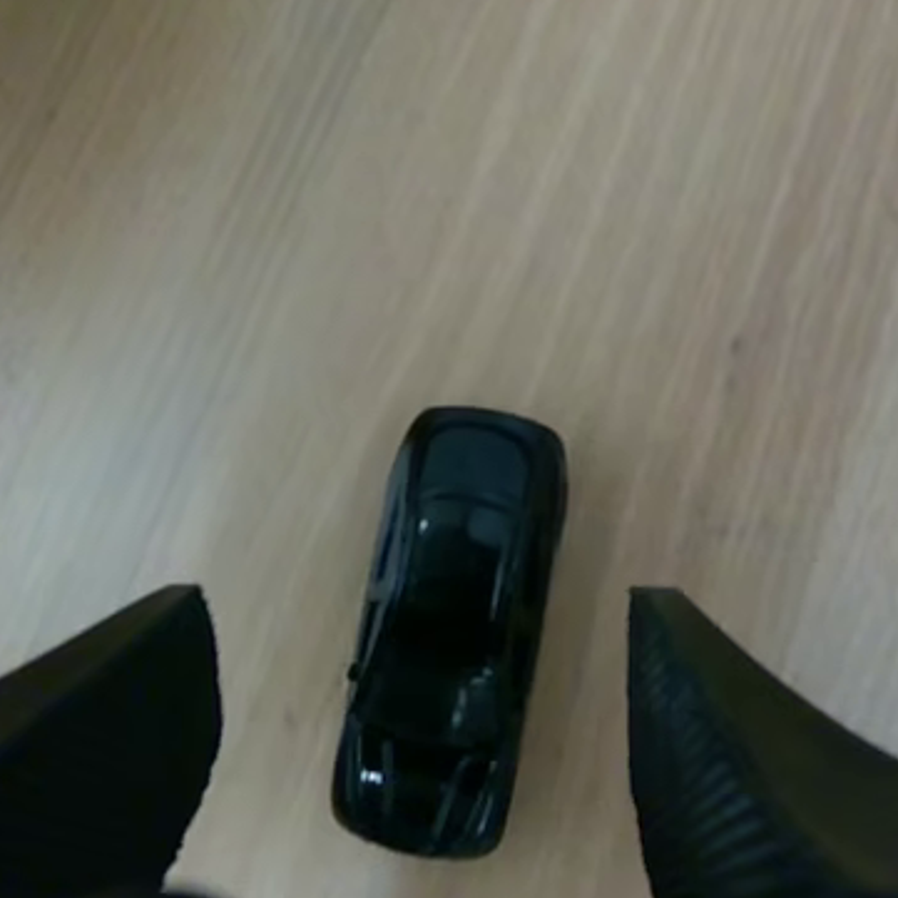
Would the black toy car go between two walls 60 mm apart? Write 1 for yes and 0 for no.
1

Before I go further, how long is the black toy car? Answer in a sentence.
I'd say 65 mm.

